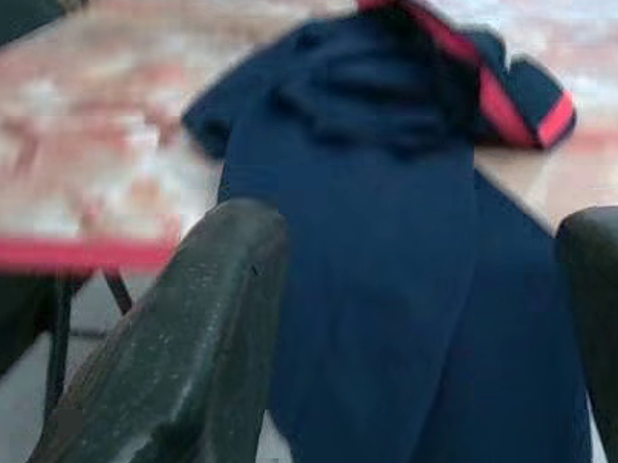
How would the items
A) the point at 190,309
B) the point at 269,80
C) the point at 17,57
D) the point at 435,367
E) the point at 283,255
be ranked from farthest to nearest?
the point at 17,57 > the point at 269,80 > the point at 435,367 > the point at 283,255 > the point at 190,309

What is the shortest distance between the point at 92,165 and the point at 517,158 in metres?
0.259

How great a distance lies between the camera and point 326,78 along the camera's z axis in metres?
0.368

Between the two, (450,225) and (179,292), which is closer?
(179,292)

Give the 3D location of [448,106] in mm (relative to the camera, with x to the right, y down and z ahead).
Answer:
(80, -71, 343)

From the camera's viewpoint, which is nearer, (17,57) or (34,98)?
(34,98)

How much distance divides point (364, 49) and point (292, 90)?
0.060 m

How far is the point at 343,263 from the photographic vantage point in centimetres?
27.4

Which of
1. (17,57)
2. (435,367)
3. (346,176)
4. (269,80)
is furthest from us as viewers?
(17,57)

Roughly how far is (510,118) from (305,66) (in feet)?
0.420

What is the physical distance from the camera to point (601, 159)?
14.60 inches

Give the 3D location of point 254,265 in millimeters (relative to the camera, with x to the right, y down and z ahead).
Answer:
(-7, 4, 79)

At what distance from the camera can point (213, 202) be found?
1.091ft

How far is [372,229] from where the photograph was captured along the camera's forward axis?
0.292 m

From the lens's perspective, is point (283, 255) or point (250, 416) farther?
point (283, 255)

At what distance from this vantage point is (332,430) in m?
0.282

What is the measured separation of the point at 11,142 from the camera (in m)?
0.413

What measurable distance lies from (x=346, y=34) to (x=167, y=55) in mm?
226

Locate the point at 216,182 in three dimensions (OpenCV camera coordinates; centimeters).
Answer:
(-5.0, -2.7, 35.1)

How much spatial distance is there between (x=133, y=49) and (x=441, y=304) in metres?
0.452

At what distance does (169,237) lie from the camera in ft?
1.007

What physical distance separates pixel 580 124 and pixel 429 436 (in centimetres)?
26.1

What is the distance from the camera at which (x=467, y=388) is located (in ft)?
0.891
